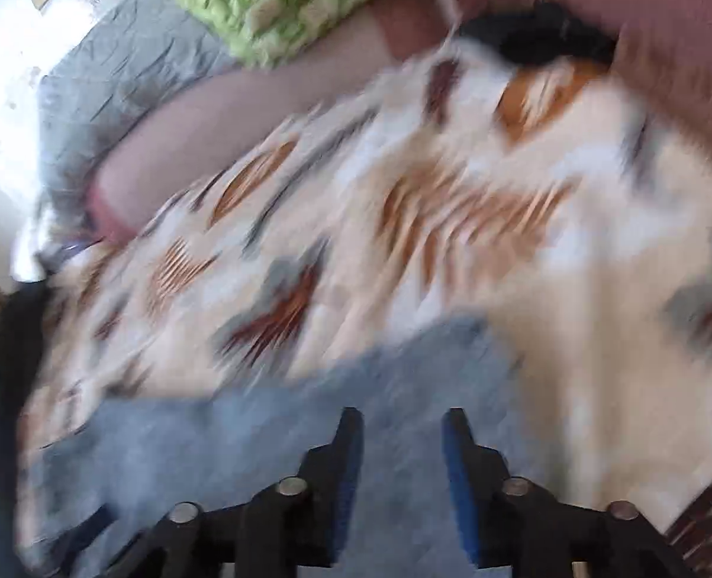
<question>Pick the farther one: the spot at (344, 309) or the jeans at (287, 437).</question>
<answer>The spot at (344, 309).</answer>
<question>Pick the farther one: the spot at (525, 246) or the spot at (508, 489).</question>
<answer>The spot at (525, 246).</answer>
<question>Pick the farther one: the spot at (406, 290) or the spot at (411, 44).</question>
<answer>The spot at (411, 44).</answer>
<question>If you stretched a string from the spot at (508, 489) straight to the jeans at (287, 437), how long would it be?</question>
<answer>171 mm.</answer>
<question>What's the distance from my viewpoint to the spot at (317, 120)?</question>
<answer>492 mm.</answer>
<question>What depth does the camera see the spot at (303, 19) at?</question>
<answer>415 mm.</answer>
